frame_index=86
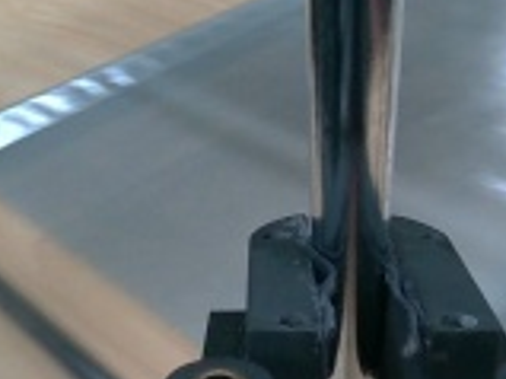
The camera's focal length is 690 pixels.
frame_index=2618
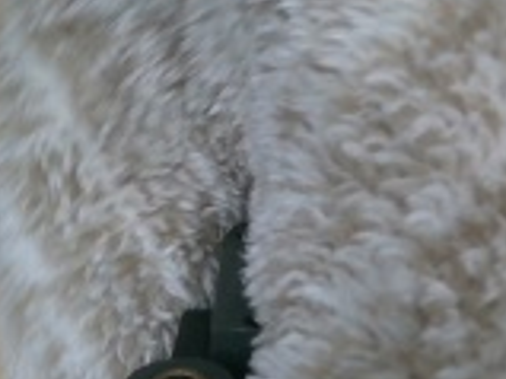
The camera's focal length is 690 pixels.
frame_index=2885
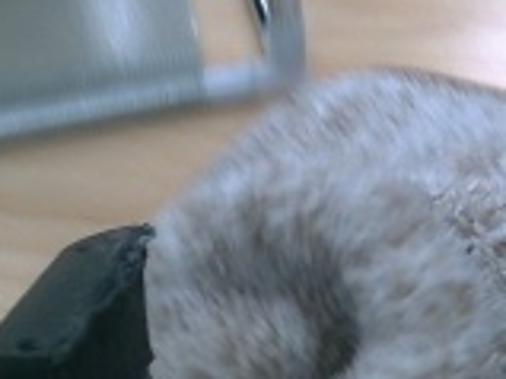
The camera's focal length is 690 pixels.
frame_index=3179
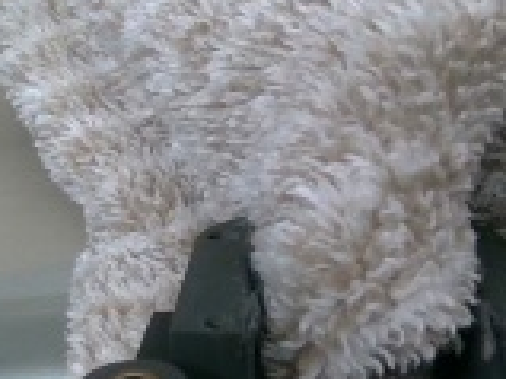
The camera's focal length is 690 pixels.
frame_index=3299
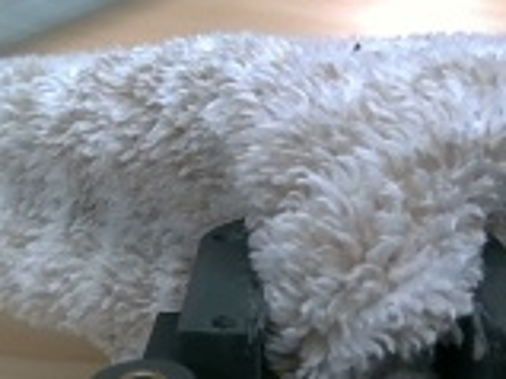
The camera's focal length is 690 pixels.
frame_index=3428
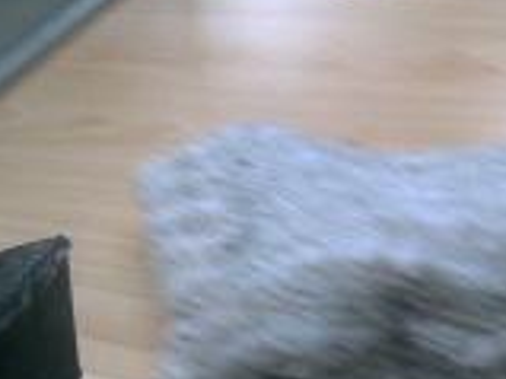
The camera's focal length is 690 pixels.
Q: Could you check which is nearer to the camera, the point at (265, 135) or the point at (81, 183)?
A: The point at (265, 135) is closest.
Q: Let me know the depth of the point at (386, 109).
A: 28.7 centimetres, roughly.
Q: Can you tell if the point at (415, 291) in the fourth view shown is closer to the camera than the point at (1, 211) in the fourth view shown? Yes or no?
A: Yes.
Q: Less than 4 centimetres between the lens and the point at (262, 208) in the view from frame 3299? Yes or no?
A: No.
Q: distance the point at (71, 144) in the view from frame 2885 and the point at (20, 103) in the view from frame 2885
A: 3.1 centimetres
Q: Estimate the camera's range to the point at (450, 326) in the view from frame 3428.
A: Roughly 15.4 centimetres.
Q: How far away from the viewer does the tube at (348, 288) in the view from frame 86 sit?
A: 8.4 centimetres or so.
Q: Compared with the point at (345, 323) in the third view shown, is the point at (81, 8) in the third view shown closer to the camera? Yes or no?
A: No.
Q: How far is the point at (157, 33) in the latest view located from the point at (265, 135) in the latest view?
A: Around 16.6 centimetres, point to point.
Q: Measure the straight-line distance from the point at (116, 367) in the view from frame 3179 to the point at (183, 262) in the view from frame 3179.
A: Looks like 3.8 centimetres.
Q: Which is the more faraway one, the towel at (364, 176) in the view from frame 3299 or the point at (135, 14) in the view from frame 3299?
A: The point at (135, 14) in the view from frame 3299 is deeper.
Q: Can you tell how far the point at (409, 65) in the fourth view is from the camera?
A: Approximately 9.0 centimetres.
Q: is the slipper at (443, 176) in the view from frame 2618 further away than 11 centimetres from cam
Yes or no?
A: No.
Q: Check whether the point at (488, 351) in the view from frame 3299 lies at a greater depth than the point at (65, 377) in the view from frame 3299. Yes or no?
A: No.
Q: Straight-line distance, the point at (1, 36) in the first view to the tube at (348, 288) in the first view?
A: It's about 41.2 centimetres.
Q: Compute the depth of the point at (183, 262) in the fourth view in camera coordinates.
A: Roughly 10.9 centimetres from the viewpoint.
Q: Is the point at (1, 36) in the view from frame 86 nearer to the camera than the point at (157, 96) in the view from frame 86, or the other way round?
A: Going with the point at (157, 96) in the view from frame 86.
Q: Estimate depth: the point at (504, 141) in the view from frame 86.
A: About 29.1 centimetres from the camera.
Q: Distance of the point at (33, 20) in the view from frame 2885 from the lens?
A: Depth: 27.5 centimetres.
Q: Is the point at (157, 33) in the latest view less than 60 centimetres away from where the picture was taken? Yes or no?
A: Yes.
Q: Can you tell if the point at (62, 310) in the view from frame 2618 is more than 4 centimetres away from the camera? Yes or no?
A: Yes.
